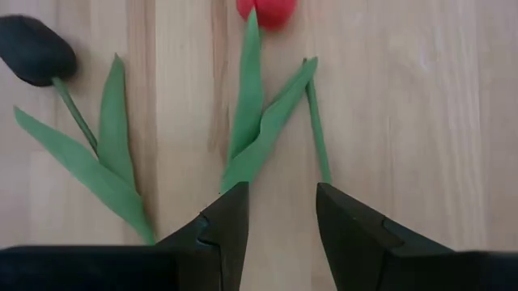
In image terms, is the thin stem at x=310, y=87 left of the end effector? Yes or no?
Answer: No
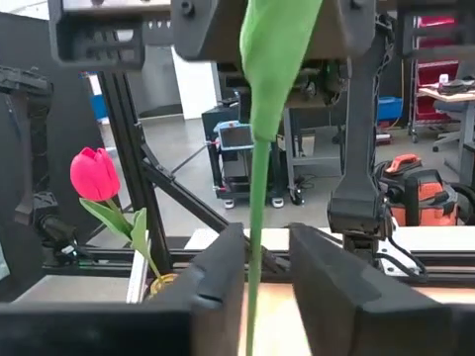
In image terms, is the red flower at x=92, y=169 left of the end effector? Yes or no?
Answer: Yes
